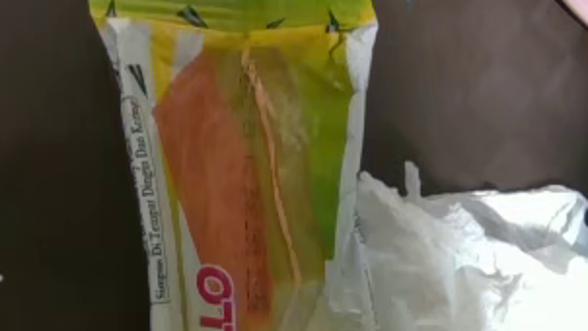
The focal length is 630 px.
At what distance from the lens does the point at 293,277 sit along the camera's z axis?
4.17 inches

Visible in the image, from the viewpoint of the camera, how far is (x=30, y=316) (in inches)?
4.47

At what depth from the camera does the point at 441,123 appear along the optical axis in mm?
135

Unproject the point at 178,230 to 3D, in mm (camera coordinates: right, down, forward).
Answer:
(-20, 11, 109)

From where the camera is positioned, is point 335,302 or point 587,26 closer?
point 335,302

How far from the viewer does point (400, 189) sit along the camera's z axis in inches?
5.16

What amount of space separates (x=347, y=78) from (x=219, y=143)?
2.5cm

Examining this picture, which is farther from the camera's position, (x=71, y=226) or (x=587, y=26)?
(x=587, y=26)

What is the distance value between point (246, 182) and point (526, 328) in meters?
0.057

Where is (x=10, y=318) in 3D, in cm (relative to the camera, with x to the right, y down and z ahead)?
(-5.1, 2.8, 11.3)

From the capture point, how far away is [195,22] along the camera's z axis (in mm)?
115

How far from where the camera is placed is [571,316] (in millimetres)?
117

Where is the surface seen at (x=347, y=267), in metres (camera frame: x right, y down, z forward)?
(0.009, 0.017, 0.102)

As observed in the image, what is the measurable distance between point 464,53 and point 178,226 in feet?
0.239

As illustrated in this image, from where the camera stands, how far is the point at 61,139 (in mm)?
119

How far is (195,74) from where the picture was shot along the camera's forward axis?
4.46 inches

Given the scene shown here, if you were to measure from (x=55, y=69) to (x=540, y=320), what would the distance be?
4.00 inches

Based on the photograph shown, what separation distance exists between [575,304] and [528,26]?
6.3cm

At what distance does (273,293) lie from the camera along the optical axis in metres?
0.108
